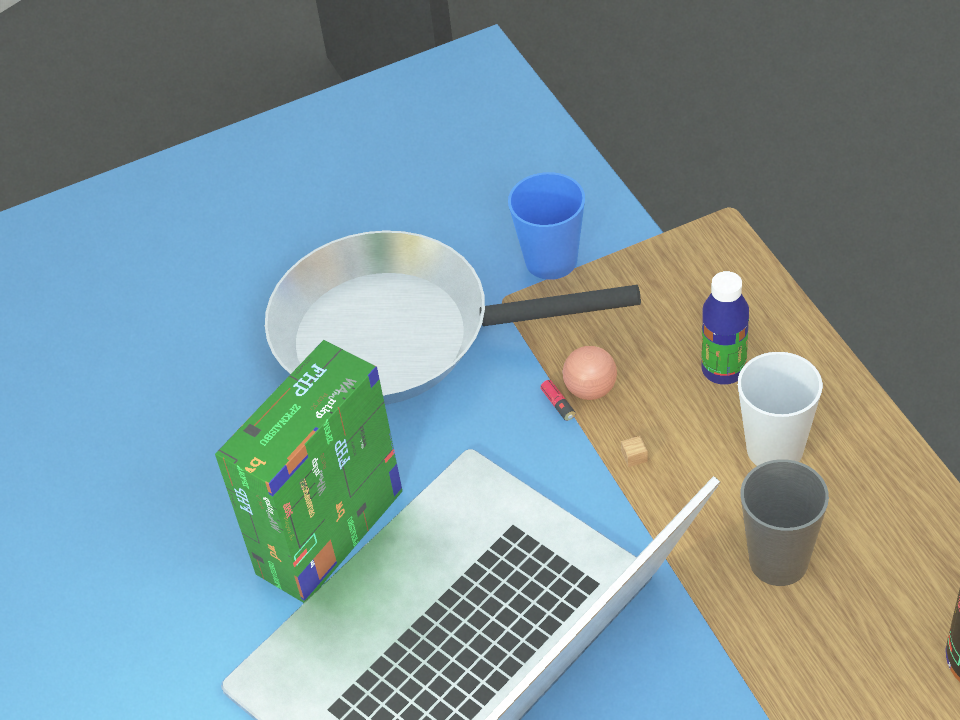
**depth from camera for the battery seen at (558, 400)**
1.80m.

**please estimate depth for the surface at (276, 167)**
2.09m.

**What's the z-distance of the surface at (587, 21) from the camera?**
3.58m.

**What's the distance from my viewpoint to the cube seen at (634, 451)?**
1.74m.

